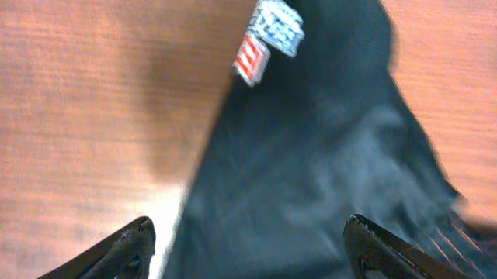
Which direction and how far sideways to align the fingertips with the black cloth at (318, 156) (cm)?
Right by 4.7 cm

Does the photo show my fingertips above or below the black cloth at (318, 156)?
Below

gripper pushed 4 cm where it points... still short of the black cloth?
Yes

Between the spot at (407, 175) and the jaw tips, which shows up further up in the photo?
The spot at (407, 175)

